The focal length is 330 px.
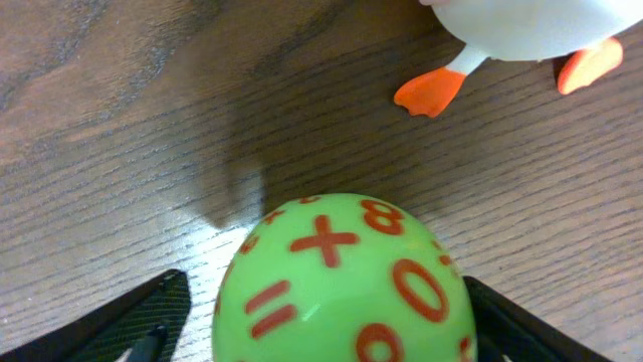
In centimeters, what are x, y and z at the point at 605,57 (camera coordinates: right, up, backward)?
(8.0, 3.4, -9.1)

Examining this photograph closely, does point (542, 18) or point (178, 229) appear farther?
point (178, 229)

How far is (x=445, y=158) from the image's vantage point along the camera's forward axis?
109mm

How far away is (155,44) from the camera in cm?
9.8

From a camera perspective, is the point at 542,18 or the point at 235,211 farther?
the point at 235,211

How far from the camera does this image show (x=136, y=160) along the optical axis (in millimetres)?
109

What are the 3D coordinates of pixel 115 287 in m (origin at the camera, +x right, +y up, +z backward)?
(-0.078, -0.041, -0.123)

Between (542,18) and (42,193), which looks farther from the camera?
(42,193)

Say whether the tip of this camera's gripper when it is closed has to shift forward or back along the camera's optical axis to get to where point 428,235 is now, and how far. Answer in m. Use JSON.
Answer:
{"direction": "back", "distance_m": 0.020}

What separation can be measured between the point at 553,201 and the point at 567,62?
4.7 cm

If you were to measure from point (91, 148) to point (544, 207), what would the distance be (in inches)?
6.16

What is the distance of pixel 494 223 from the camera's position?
0.379 feet

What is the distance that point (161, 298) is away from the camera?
0.078 meters

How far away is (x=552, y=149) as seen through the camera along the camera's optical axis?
4.25 inches

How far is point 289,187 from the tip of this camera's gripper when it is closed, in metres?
0.038

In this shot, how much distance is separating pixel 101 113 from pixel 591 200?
0.168m

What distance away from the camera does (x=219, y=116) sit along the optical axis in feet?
0.344

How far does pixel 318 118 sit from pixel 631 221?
0.118 meters

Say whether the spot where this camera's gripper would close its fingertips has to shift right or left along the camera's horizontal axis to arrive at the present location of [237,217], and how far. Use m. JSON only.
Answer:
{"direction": "left", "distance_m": 0.028}

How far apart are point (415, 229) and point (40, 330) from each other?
15.2cm

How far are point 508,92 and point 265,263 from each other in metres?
0.092

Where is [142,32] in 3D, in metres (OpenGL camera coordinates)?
(-0.053, 0.044, -0.097)

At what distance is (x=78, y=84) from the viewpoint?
0.102 m

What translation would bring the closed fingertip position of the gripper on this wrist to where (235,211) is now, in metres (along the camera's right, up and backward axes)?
(-0.029, 0.024, -0.020)

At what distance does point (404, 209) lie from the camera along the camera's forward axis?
0.114 meters
